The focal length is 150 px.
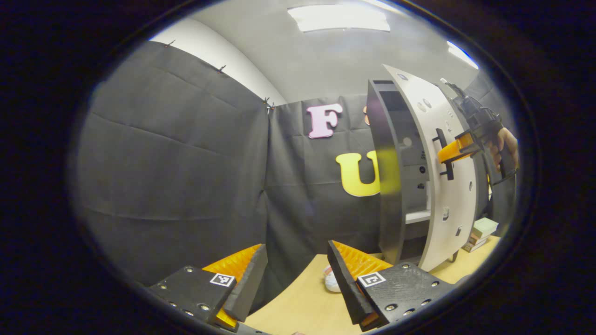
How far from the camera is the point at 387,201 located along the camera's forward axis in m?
0.580

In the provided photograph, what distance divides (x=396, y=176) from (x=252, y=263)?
545mm

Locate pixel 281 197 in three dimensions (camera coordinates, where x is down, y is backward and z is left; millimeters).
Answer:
(237, -1060, 110)

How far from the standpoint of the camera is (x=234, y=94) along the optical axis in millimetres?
958

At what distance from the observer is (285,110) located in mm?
1312

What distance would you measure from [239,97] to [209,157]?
25.44 inches

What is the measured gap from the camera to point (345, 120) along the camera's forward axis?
1.103 metres

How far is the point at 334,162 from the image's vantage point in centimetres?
102.7

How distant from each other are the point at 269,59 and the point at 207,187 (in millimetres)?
2382

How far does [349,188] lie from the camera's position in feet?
3.049

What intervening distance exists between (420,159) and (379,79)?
1.781 ft

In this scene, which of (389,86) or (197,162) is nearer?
(389,86)

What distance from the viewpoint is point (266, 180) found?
1.128 meters

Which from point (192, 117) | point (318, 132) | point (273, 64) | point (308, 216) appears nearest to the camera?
point (192, 117)

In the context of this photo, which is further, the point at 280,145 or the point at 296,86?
the point at 296,86

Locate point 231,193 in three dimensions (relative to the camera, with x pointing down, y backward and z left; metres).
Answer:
(0.162, -0.819, 0.388)

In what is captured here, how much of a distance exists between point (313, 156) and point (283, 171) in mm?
261

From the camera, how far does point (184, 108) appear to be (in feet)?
1.849

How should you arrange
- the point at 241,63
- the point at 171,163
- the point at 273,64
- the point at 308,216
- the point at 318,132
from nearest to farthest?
the point at 171,163, the point at 308,216, the point at 318,132, the point at 241,63, the point at 273,64

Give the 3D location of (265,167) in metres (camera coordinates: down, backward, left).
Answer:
(-0.015, -1.170, 0.247)

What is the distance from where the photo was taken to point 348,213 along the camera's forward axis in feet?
2.941

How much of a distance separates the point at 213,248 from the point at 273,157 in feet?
2.837

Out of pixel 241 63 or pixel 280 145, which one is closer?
pixel 280 145
